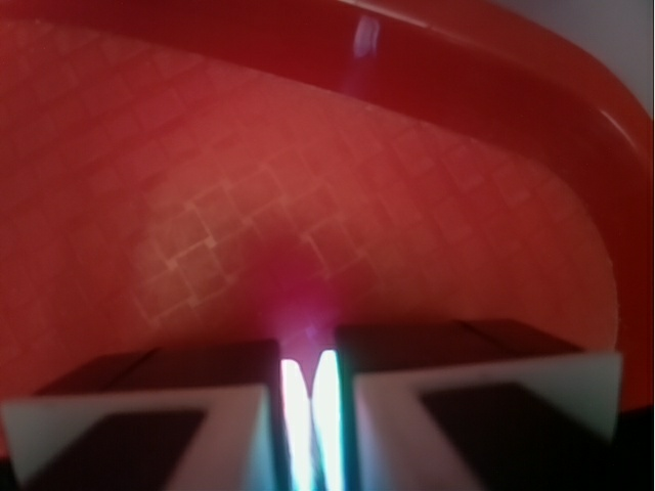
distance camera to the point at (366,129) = 0.069 meters.
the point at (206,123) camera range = 0.067 meters.
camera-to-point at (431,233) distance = 0.069 meters.
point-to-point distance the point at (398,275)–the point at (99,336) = 0.062 meters.
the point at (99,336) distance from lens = 0.066 meters.
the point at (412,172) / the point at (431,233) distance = 0.013 meters.
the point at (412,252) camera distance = 0.069 meters.
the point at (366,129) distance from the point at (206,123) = 0.033 meters.
